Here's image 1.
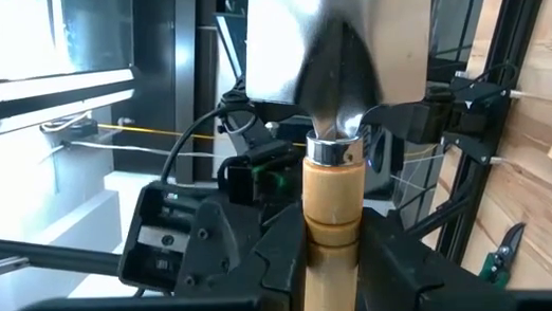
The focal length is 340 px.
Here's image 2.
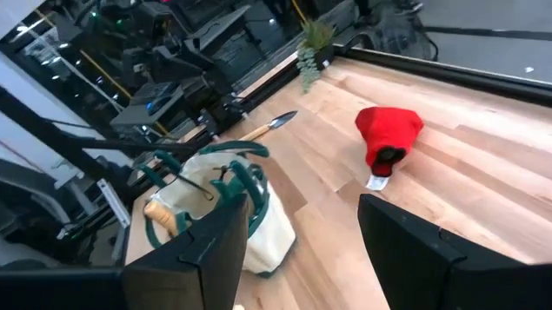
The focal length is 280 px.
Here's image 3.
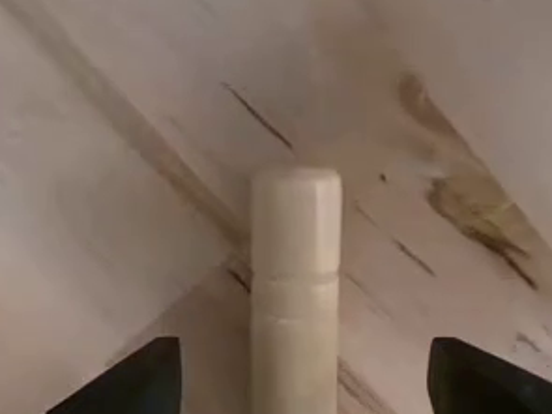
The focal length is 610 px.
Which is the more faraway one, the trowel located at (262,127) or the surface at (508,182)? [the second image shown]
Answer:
Ranking the trowel located at (262,127) and the surface at (508,182) by depth, the farther comes out as the trowel located at (262,127).
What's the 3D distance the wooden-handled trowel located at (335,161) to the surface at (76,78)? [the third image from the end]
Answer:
The straight-line distance between the wooden-handled trowel located at (335,161) and the surface at (76,78) is 2.23 m.
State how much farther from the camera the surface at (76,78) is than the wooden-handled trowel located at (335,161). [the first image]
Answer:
The surface at (76,78) is more remote from the camera than the wooden-handled trowel located at (335,161) by 1.89 m.
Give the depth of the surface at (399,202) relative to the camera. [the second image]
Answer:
The camera sees the surface at (399,202) at a depth of 0.37 m.
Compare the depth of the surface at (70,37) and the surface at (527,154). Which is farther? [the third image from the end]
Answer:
Between the surface at (70,37) and the surface at (527,154), the object deeper in the scene is the surface at (70,37).
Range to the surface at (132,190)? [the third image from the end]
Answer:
The depth of the surface at (132,190) is 4.00 m.
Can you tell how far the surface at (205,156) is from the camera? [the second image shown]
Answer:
Relative to the camera, the surface at (205,156) sits at a depth of 0.45 m.
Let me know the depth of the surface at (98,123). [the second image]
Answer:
The surface at (98,123) lies at roughly 3.55 m from the camera.
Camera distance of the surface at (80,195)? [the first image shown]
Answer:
The z-distance from the camera to the surface at (80,195) is 3.48 m.
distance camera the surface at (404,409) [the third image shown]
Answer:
The range from the camera to the surface at (404,409) is 0.13 m.
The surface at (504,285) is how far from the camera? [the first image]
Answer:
Seen from the camera, the surface at (504,285) lies at a depth of 0.47 m.
